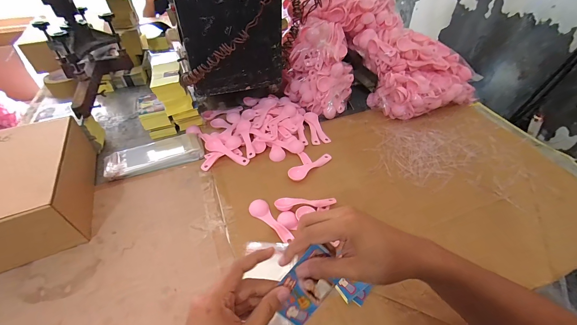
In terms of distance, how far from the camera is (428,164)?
55.8 cm

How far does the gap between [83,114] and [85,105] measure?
0.069ft

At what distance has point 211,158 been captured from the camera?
0.572 meters

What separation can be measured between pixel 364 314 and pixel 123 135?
2.210 feet

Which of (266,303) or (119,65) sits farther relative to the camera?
(119,65)

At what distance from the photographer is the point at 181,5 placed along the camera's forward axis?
459 millimetres

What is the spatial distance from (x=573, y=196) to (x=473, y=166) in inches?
7.18

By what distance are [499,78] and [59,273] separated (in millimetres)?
1435

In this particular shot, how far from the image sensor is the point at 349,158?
0.568m

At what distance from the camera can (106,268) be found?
0.402m

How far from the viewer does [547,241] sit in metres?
0.439

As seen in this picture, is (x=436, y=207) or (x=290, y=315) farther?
(x=436, y=207)

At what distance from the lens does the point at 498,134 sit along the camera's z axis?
0.641 m

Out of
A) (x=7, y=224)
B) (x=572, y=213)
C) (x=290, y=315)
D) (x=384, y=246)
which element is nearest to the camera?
(x=384, y=246)

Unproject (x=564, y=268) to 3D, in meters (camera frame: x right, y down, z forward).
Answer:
(0.446, 0.171, 0.416)

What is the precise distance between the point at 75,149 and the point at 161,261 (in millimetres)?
287

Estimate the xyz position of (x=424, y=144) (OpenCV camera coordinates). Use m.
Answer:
(0.316, -0.042, 0.598)

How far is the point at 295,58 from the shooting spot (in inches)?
26.20

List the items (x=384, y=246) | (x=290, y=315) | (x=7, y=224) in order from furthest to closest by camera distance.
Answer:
(x=7, y=224) > (x=290, y=315) > (x=384, y=246)

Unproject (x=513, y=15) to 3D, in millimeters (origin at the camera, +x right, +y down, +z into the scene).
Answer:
(808, -530, 926)

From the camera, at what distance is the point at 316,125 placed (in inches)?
25.76

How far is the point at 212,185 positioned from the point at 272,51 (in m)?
0.320

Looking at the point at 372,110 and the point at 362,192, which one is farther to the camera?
the point at 372,110
